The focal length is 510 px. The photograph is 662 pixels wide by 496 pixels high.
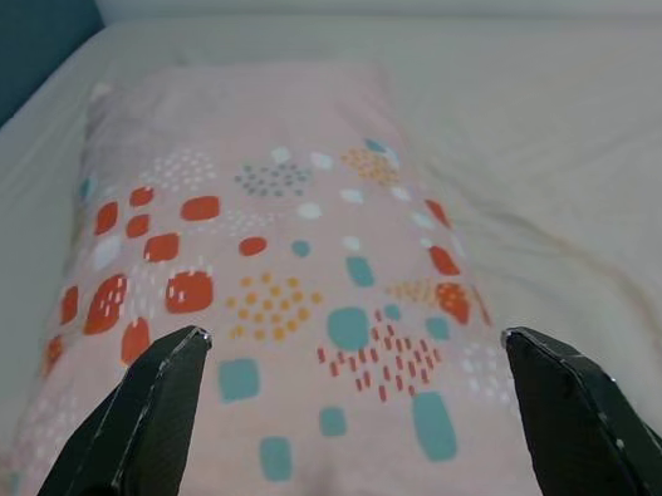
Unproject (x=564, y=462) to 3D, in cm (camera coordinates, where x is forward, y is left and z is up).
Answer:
(8.6, -3.9, -3.6)

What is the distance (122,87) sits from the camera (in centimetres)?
59.6

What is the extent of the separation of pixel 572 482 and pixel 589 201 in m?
0.581

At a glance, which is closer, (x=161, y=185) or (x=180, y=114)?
(x=161, y=185)

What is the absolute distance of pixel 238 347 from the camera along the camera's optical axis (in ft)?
1.012

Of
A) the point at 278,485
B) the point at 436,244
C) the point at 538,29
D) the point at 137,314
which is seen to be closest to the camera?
the point at 278,485

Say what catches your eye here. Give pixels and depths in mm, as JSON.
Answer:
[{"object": "pillow", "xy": [276, 245], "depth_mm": 359}]

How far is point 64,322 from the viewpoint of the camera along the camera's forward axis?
0.360 meters

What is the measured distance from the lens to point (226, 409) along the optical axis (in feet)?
0.952

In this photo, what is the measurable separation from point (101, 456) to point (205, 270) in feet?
0.923

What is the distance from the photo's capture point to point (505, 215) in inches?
23.02

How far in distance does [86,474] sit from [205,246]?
0.300 metres

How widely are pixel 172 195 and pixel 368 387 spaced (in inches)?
8.64

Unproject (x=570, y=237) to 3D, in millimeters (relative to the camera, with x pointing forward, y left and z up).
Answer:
(558, -257, 11)

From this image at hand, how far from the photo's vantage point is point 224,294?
332 millimetres

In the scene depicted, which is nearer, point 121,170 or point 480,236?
point 121,170

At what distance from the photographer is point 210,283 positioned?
13.31 inches

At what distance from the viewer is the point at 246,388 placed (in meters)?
0.295
